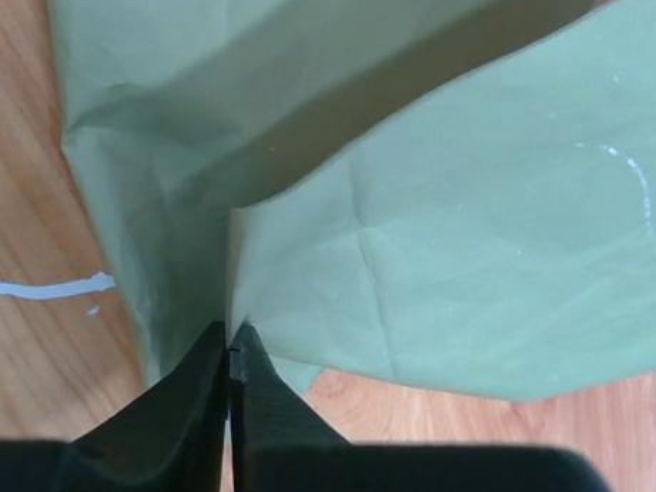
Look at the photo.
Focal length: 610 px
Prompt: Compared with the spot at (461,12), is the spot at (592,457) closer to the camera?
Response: No.

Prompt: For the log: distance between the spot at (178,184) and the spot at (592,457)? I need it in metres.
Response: About 0.352 m.

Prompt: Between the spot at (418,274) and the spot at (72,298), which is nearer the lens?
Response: The closer one is the spot at (72,298).

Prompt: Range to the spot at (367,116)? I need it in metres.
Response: It's roughly 0.182 m from the lens.

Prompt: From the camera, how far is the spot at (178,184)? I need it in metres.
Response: Maybe 0.154 m.

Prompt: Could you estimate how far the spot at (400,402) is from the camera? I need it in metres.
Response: Maybe 0.251 m.

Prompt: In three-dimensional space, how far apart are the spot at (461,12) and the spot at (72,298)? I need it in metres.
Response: Around 0.140 m.

